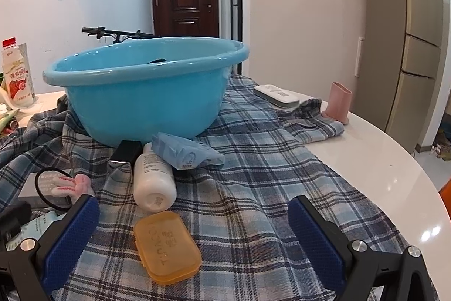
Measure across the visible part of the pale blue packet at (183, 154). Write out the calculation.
True span ~ 8.1 cm
Opposite edges: (151, 146), (223, 164)
Span in pixels = sqrt((223 - 151)**2 + (164 - 146)**2) = 74 px
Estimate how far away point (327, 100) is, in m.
1.579
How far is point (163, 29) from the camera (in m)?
3.762
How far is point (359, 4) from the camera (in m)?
1.168
